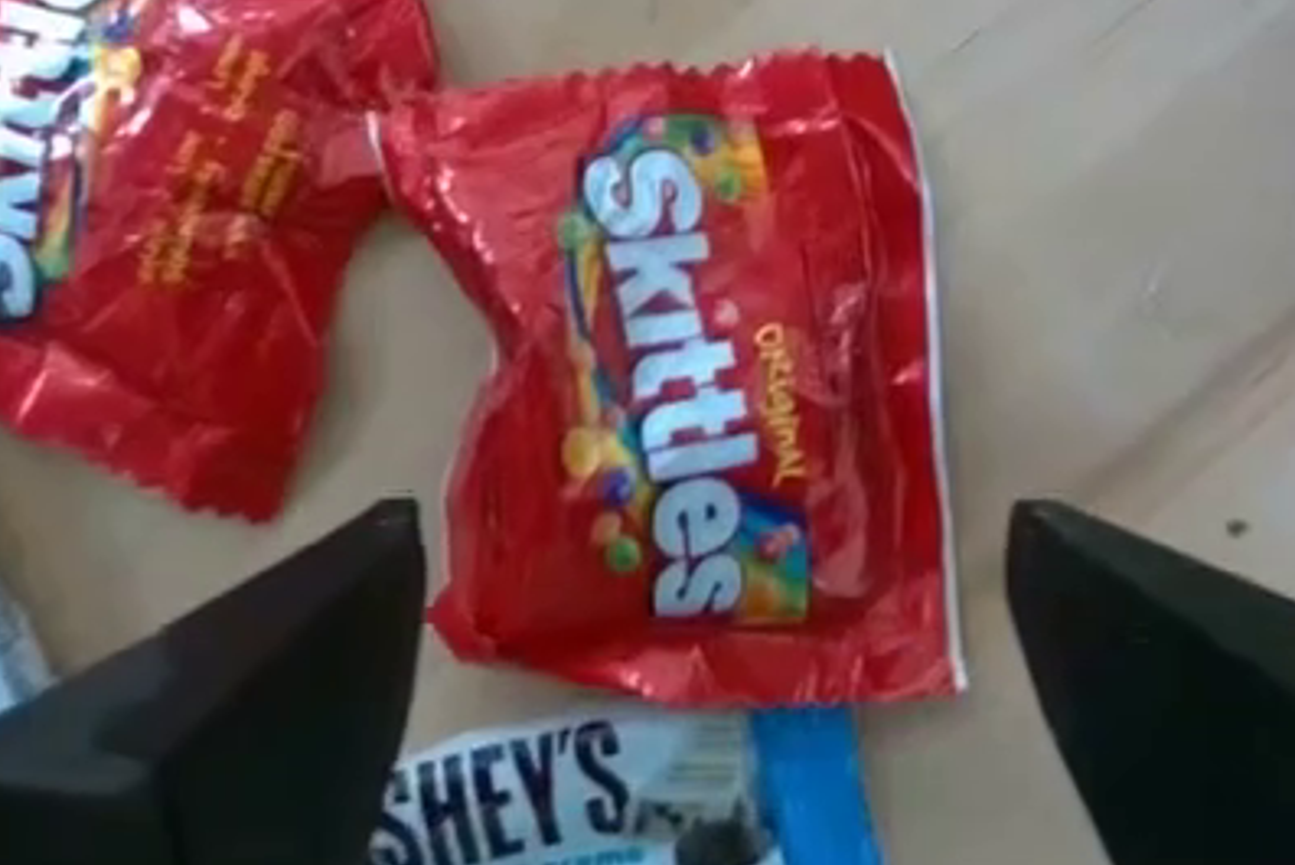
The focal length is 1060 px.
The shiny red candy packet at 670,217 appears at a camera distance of 5 in.
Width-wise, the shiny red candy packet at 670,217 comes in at 2 in.
